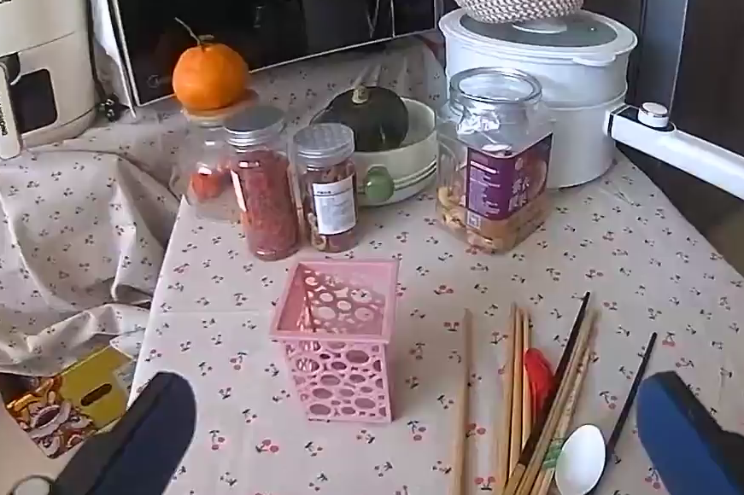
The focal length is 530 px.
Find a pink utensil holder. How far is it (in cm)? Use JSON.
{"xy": [336, 340], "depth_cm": 31.2}
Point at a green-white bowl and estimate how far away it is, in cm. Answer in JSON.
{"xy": [390, 171], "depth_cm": 55.2}
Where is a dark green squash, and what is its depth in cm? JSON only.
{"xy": [371, 116], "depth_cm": 56.8}
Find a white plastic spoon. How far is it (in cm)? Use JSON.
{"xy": [579, 465], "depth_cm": 31.6}
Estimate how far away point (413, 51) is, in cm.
81.7
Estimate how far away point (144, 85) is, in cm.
56.1
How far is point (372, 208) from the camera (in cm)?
59.4
